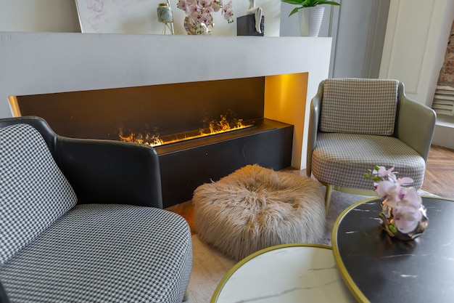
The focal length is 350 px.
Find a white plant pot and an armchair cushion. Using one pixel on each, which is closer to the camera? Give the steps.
White plant pot: at (310, 20), depth: about 199.1 cm
Armchair cushion: at (361, 158), depth: about 154.2 cm
Comparison: 154.2 < 199.1
Closer to the camera: armchair cushion
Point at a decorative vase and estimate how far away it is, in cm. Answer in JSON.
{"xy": [391, 227], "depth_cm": 99.4}
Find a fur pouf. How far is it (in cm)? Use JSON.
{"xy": [259, 211], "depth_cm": 139.2}
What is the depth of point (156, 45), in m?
1.49
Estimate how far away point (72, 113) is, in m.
1.67
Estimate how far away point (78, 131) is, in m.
1.71
